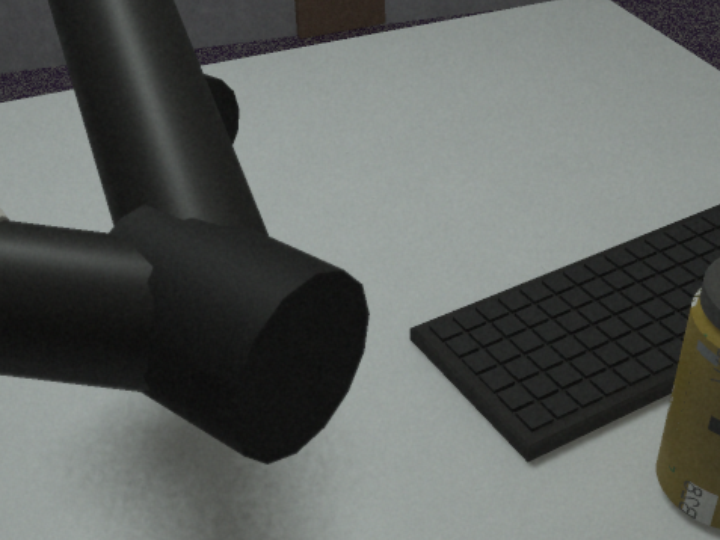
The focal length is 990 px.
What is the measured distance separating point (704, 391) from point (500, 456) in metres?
0.138

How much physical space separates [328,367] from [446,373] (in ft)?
1.198

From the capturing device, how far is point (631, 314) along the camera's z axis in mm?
676

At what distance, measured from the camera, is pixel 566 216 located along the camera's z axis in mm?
801

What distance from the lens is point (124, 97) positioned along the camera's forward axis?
323 millimetres

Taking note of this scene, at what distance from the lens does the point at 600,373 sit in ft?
2.083

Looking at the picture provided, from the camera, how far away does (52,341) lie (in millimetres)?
275

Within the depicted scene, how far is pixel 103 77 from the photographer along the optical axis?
33.1 cm

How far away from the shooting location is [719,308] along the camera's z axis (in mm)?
483

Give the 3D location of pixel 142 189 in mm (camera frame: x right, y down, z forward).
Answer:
(-67, -25, 303)

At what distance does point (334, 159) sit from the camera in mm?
884

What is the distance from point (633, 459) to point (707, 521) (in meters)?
0.060

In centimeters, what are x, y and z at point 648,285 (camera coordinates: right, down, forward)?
(20.1, 1.1, 70.0)

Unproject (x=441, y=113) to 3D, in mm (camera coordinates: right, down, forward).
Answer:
(78, -149, 946)

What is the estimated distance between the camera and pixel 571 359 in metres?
0.646
